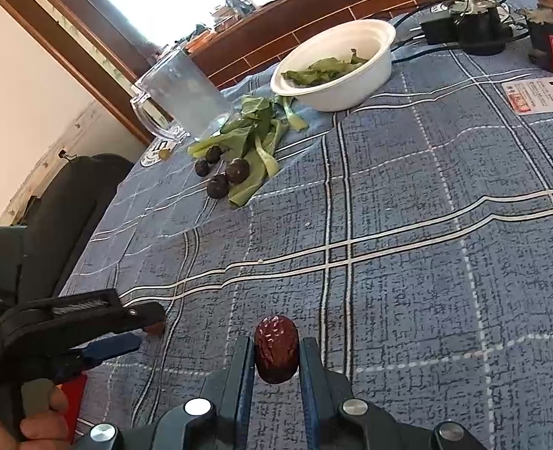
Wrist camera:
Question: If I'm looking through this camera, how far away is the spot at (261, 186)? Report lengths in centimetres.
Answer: 30.6

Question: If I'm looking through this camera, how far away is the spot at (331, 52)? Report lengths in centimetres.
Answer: 33.8

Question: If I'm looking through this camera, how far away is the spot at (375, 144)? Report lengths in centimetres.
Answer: 25.2

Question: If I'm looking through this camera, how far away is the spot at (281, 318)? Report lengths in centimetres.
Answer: 12.1

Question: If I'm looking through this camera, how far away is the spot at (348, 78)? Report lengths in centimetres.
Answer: 25.8

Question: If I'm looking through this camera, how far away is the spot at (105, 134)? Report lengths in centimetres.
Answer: 150.4

